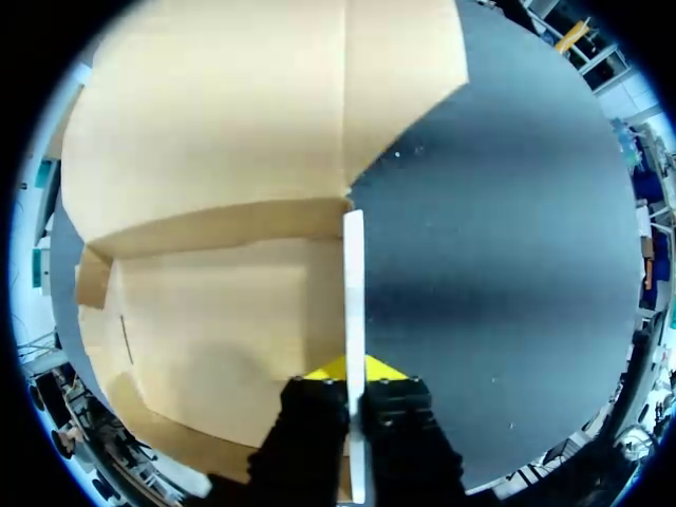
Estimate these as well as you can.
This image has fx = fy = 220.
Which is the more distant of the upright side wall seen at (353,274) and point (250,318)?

Point (250,318)

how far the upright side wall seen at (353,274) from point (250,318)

6.9 cm

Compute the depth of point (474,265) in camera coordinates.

10.8 cm

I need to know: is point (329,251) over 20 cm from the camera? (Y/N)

N

